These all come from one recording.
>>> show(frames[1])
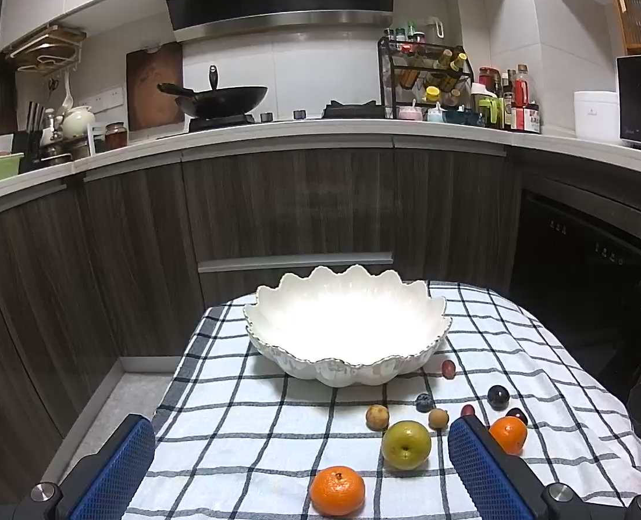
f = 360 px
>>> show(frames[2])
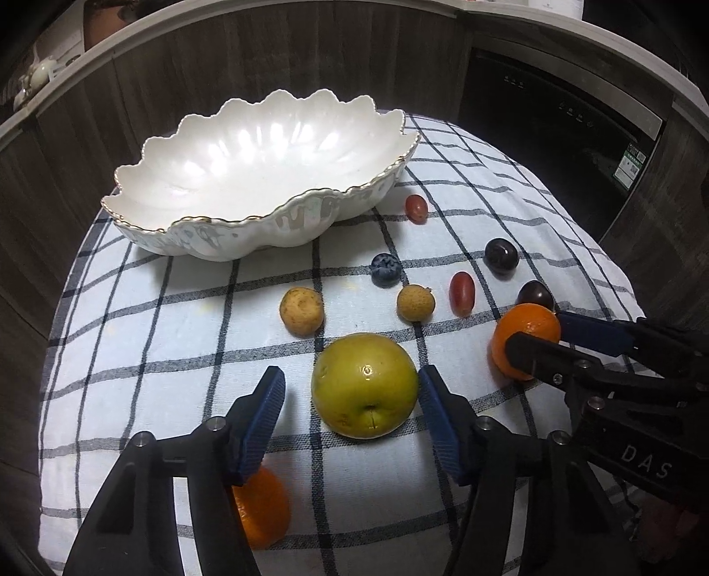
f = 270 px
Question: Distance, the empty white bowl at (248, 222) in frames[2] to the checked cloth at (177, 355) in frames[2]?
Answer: 3.8 in.

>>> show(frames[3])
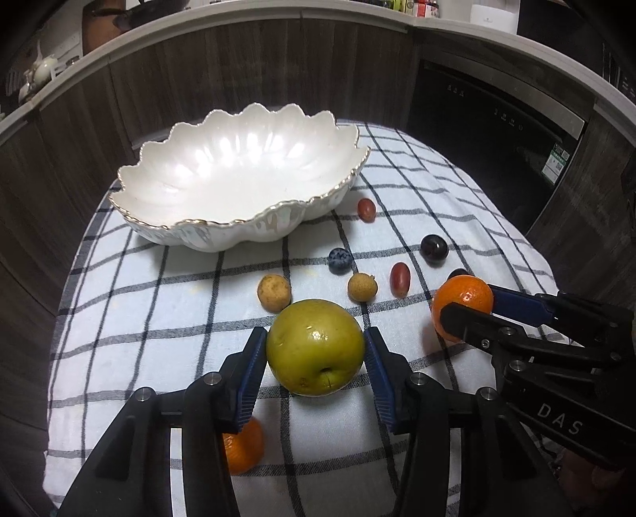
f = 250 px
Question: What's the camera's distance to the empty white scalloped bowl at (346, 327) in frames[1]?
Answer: 21.5 in.

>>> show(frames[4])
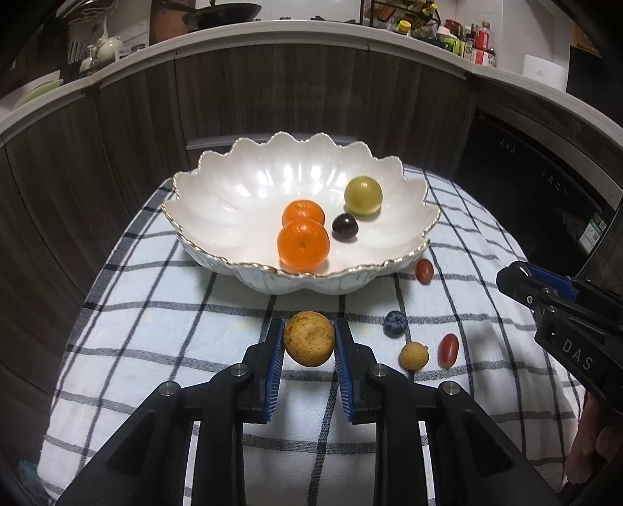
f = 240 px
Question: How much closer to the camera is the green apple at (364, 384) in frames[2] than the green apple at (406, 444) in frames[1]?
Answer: 7.3 in.

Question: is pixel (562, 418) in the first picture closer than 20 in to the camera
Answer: Yep.

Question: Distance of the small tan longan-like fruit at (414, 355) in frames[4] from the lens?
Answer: 6.2 in.

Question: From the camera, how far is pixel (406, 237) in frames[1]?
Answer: 40.3 in.

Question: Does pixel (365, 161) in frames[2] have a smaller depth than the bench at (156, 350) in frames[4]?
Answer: Nope.

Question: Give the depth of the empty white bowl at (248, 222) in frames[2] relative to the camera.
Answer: 5.0 in.

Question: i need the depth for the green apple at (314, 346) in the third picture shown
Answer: 3.9 in.

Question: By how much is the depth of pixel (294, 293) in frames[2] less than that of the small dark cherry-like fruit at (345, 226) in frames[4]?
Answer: 3.7 in.

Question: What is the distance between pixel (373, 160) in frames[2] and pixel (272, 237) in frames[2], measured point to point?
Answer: 5.9 in.

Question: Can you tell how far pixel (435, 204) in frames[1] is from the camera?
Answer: 39.0 in.

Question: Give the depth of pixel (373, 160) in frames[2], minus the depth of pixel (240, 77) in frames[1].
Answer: -43.4 in.

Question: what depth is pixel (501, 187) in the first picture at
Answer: 38.3 in.

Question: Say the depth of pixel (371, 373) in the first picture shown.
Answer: 14.6 in.

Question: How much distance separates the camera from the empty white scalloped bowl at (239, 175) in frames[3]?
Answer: 11.4 in.

